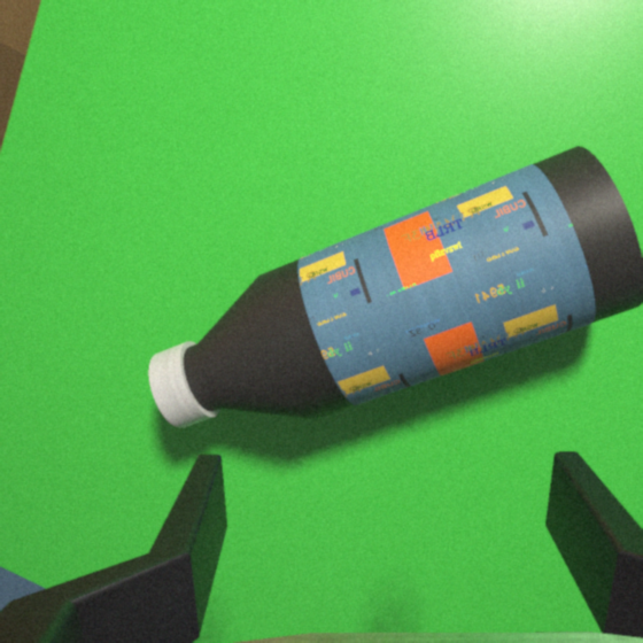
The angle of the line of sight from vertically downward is 12 degrees.
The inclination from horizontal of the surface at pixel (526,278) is 8 degrees.
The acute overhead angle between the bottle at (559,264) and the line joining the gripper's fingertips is 21 degrees.
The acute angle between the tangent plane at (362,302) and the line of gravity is 75 degrees.
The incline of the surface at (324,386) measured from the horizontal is 32 degrees.
